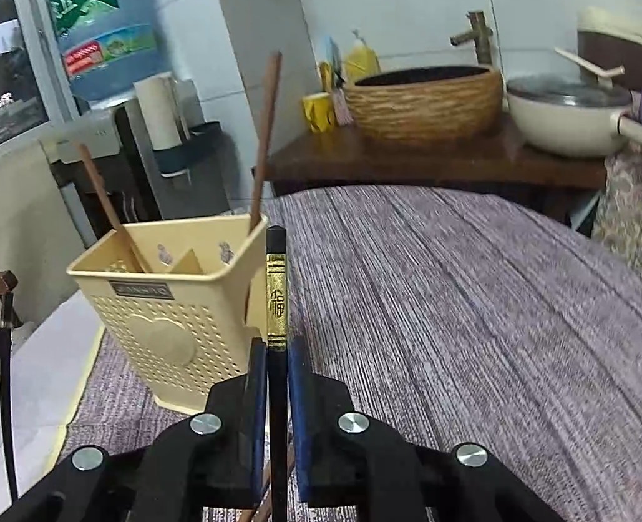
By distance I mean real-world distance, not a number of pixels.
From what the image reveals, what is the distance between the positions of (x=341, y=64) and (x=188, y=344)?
1.118m

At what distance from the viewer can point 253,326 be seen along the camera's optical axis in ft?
0.750

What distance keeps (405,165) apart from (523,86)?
297 millimetres

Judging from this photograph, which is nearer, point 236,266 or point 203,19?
point 236,266

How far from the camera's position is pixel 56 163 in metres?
0.873

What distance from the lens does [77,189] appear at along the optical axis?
92.1cm

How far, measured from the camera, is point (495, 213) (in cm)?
49.3

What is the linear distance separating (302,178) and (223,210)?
0.328 metres

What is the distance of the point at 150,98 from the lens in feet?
2.344

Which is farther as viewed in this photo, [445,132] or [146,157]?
[146,157]

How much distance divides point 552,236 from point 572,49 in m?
0.774

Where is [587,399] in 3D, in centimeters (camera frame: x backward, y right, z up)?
(-23.4, 21.3, -10.8)

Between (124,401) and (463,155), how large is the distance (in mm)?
694

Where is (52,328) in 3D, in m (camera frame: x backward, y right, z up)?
(-0.442, -0.378, -0.101)

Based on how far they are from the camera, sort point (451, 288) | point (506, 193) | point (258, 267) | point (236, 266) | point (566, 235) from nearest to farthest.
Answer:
point (236, 266)
point (258, 267)
point (451, 288)
point (566, 235)
point (506, 193)

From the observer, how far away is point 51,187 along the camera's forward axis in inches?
34.51

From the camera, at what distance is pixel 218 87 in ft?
2.904

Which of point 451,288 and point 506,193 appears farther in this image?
point 506,193

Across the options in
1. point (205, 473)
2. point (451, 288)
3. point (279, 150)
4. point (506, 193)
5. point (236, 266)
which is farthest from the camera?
point (279, 150)

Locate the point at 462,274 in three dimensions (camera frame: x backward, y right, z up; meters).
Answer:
(-0.403, 0.156, -0.015)

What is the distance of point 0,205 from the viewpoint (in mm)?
738

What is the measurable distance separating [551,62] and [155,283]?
1.127 m

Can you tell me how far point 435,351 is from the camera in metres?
0.320
